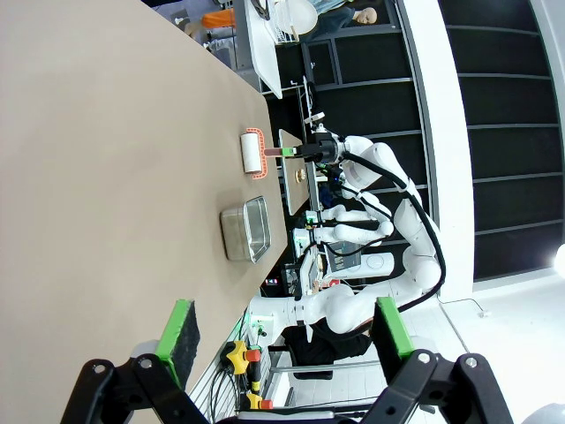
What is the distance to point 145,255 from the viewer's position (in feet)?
1.213

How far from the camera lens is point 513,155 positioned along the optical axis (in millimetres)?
3357

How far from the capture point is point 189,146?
1.718ft

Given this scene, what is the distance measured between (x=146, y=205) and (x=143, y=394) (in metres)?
0.333

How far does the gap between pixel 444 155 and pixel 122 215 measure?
3.942 metres

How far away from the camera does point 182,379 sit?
0.355 feet

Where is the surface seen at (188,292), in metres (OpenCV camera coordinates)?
(-0.140, 0.114, 0.462)

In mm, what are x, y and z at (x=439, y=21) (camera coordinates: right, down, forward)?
(2042, -2533, 3250)

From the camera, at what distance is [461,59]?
129.50 inches

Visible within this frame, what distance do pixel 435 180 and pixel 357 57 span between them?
5.948ft

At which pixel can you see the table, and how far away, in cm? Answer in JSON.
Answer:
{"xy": [79, 176], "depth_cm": 27.1}

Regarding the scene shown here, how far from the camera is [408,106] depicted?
3621 millimetres

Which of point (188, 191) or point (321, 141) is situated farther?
point (321, 141)

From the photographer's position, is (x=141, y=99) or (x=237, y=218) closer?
(x=141, y=99)

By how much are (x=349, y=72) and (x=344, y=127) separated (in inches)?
28.00

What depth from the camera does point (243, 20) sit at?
1.066 meters

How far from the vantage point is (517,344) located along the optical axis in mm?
2521
